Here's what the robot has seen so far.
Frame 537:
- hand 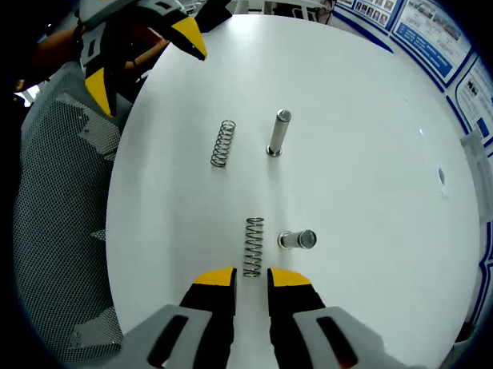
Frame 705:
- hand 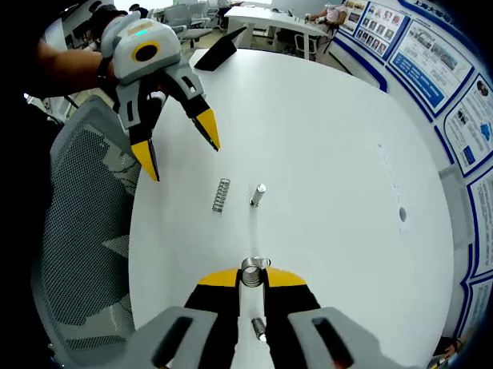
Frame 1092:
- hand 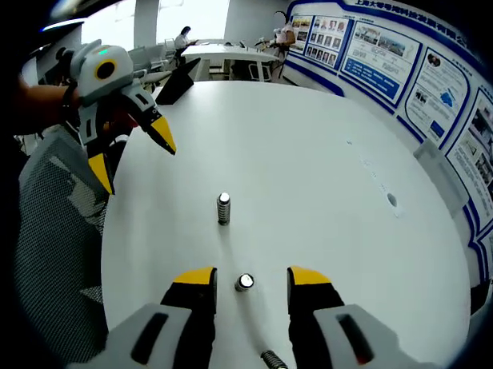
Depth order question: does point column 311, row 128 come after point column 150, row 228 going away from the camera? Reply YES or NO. YES
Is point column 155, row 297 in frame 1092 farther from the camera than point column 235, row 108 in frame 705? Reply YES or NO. NO
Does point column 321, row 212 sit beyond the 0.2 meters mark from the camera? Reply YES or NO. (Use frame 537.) NO
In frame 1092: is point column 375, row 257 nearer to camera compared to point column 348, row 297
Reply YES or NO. NO
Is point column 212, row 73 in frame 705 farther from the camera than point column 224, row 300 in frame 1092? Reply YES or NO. YES
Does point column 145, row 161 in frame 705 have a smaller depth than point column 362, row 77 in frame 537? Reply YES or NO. YES
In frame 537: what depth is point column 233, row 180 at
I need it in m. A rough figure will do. 0.16 meters
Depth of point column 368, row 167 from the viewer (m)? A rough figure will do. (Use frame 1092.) 0.37 meters
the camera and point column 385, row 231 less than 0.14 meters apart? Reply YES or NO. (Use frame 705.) NO
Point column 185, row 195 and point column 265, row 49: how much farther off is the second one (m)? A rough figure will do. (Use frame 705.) 1.78 meters
